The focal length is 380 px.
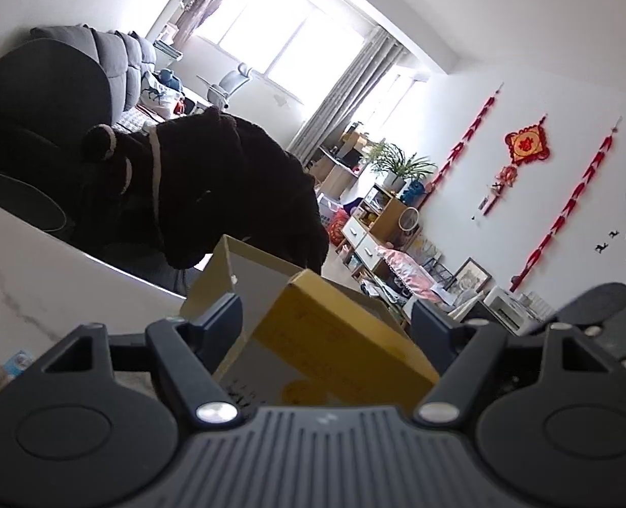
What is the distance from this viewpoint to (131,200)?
2.605 ft

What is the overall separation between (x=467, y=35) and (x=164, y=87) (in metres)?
2.931

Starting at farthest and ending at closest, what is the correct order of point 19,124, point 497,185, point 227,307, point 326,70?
1. point 326,70
2. point 497,185
3. point 19,124
4. point 227,307

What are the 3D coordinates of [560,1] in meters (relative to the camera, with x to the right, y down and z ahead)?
(1.679, -1.668, 1.717)

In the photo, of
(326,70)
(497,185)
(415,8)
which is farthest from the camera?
(326,70)

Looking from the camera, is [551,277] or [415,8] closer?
[551,277]

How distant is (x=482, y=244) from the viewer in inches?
110.38

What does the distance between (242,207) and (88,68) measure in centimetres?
55.9

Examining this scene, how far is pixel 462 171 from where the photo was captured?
10.629 ft

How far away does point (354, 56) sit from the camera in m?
4.457

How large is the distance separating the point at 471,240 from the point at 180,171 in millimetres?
2615

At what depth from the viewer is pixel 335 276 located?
10.971 ft

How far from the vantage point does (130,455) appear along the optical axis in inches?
2.00

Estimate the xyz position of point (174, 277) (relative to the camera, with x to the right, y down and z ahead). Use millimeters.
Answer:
(-371, 68, 969)

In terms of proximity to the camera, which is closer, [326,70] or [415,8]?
[415,8]

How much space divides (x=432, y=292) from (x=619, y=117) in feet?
6.612

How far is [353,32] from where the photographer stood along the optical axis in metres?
4.289

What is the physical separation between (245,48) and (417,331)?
4718 mm

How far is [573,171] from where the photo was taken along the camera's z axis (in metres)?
2.275

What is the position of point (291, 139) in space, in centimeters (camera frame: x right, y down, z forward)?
(-28.7, -151.6, 485.1)

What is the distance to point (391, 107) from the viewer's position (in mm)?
4527

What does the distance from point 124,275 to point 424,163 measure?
3.632 metres

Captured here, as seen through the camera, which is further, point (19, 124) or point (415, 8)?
point (415, 8)
